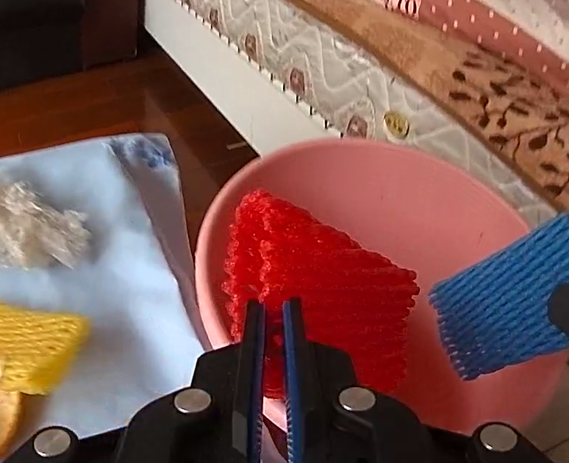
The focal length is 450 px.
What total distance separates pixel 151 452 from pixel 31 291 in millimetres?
208

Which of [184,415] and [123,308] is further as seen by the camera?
[123,308]

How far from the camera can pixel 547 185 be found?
0.434 metres

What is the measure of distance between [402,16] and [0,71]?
3.596ft

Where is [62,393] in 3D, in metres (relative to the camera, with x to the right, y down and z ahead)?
(-0.111, 0.083, 0.199)

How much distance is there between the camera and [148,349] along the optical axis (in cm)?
22.5

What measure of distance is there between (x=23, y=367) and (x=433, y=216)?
0.294 metres

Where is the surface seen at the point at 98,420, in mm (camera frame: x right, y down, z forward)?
(-90, 94, 195)

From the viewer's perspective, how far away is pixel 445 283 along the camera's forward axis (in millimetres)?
219

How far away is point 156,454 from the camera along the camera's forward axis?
2.59 inches

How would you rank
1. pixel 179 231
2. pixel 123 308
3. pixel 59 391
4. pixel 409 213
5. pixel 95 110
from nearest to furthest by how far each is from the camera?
pixel 59 391, pixel 123 308, pixel 179 231, pixel 409 213, pixel 95 110

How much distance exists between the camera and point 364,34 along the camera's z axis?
0.590 metres

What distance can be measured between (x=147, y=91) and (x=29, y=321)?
1151mm

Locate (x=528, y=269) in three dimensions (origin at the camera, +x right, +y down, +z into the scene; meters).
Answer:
(0.108, 0.018, 0.181)

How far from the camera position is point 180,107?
1.206 metres

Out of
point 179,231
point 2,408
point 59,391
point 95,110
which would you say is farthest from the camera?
point 95,110

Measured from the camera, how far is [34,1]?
0.961m

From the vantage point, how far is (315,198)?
331 mm

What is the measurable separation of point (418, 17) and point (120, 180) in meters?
0.498

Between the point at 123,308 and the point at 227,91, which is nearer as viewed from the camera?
the point at 123,308

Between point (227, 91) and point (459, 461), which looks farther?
point (227, 91)

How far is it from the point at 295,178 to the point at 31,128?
1.028 m

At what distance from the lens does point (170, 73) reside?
1.302m
